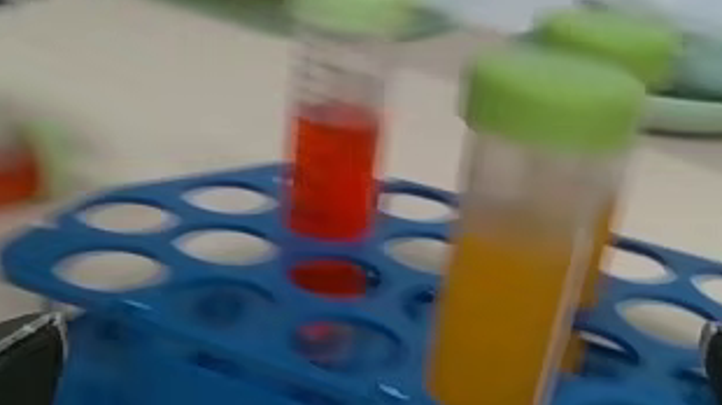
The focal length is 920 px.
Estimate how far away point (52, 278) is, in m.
0.25
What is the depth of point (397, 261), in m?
0.27
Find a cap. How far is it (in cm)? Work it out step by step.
Position in the image: (529, 94)
Edge pixels: (467, 82), (638, 116)
Apparent size = √((638 - 467)² + (116 - 82)²) = 174 px
True size ≈ 3.2 cm
Depth = focal length × true size / apparent size = 920 × 3.2 / 174 = 16.9 cm
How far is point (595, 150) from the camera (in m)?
0.17
